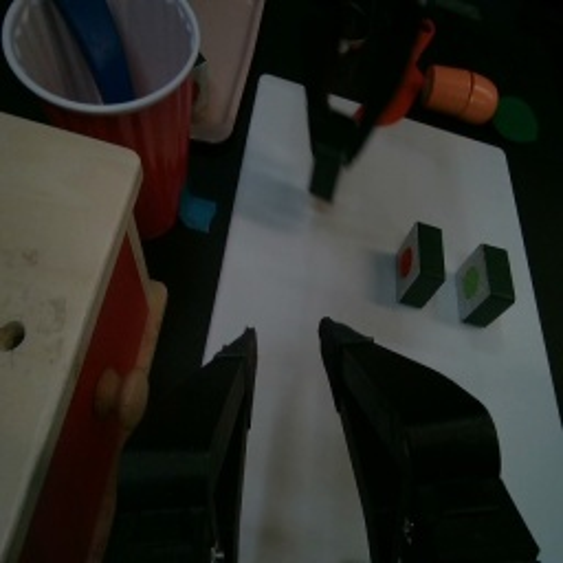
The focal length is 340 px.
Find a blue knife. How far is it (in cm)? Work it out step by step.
Location: (100, 56)
Edge pixels: (85, 55), (120, 37)
Apparent size = √((120 − 85)² + (55 − 37)²) = 39 px
Physical size ≈ 2.2 cm
Distance from the camera = focal length × physical size ÷ apparent size = 340 × 2.2 ÷ 39 = 19.2 cm
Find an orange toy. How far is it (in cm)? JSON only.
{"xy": [458, 89], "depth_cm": 34.2}
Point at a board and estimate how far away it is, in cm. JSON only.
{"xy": [330, 308], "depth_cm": 25.5}
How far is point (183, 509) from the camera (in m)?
0.069
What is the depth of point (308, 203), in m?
0.288
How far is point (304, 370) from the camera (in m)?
0.235
